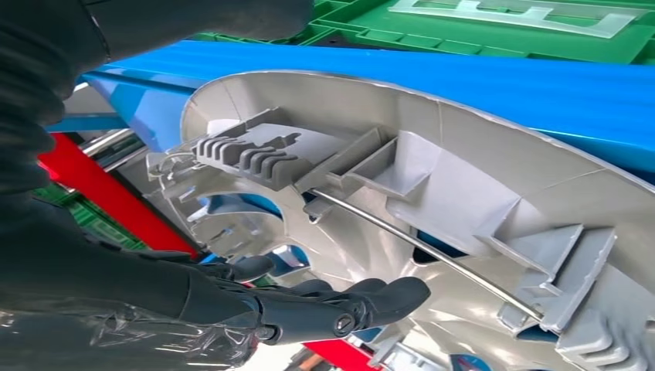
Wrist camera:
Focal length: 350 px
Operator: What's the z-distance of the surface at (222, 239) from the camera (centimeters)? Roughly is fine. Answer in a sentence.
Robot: The surface at (222, 239) has a depth from the camera of 32 centimeters.
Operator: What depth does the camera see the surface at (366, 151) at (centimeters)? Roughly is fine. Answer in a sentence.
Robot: Along the camera's viewing axis, the surface at (366, 151) is 14 centimeters out.
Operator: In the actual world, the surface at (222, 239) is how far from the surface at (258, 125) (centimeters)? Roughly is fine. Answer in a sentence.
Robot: The 3D distance between the surface at (222, 239) and the surface at (258, 125) comes to 18 centimeters.
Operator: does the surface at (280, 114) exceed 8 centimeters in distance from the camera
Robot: yes
